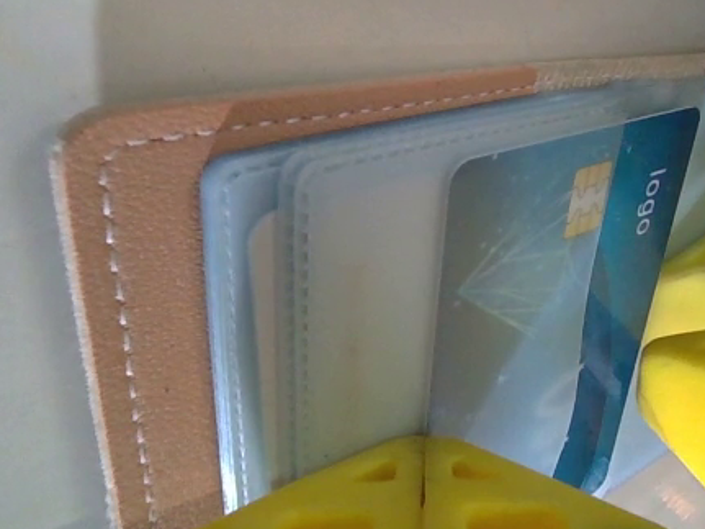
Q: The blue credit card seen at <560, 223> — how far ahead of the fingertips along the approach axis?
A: 1.7 cm
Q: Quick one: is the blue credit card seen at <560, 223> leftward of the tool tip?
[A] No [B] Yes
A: A
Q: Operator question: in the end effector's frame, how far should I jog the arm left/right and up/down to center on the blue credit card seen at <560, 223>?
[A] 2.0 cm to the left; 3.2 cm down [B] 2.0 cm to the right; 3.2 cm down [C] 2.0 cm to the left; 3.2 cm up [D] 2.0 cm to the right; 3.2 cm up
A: D
